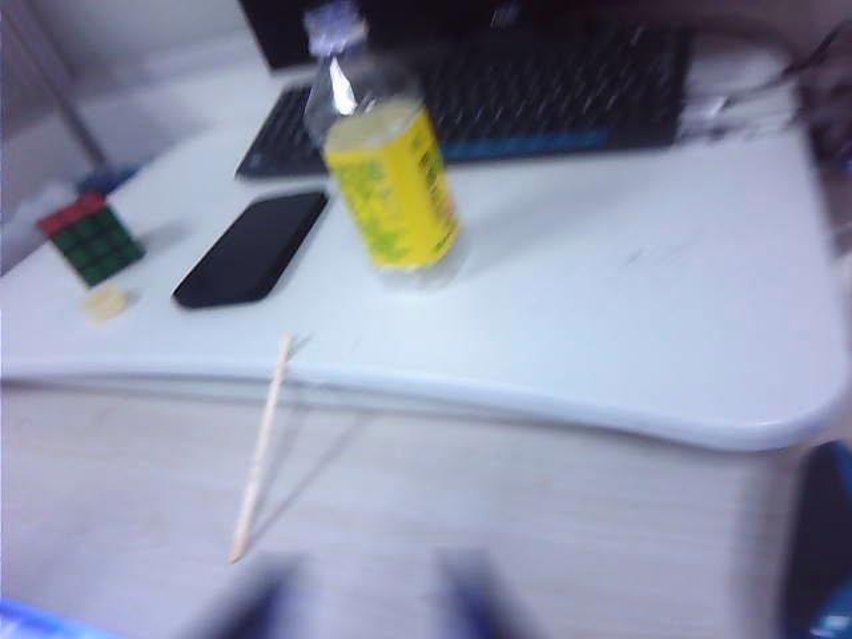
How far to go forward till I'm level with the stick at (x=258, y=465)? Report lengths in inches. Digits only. 8.7
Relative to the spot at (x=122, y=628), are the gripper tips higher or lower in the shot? higher
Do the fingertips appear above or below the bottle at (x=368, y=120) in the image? below
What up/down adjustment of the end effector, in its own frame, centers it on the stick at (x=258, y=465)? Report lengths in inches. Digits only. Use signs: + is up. -8.1
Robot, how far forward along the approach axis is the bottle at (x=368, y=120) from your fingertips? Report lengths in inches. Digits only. 10.7
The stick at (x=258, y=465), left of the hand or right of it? left
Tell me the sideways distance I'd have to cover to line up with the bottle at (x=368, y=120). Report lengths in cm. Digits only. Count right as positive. -3.2
